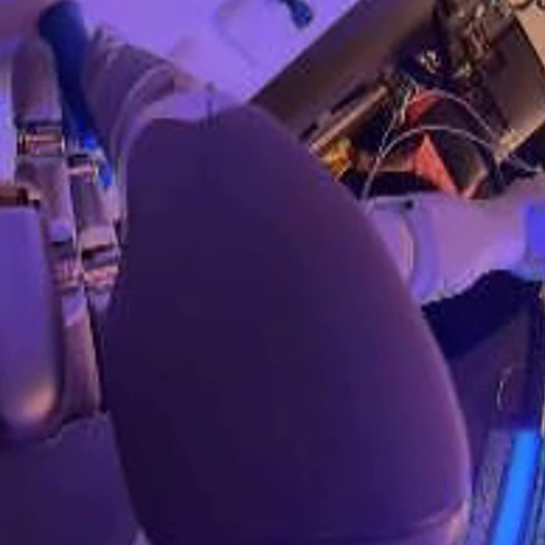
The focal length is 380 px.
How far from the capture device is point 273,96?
395 mm

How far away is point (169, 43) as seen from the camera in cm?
17.9

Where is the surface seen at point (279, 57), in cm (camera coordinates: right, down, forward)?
(1.1, -14.4, 30.0)

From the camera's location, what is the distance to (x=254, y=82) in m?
0.309

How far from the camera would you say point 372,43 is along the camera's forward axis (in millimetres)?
486

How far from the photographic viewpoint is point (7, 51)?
0.351 ft

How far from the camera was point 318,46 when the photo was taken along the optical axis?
352 millimetres

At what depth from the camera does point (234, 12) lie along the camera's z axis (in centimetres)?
19.3

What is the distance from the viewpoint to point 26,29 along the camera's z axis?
0.106 metres

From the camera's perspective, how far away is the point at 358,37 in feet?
1.360
